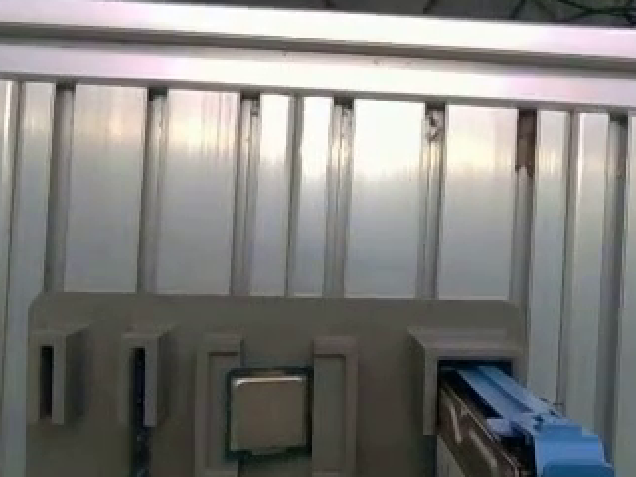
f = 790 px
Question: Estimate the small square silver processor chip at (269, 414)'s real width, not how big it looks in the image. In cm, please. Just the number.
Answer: 3.2

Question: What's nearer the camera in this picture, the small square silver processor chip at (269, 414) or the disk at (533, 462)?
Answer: disk

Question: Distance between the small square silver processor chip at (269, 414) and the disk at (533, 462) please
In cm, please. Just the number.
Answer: 15.6

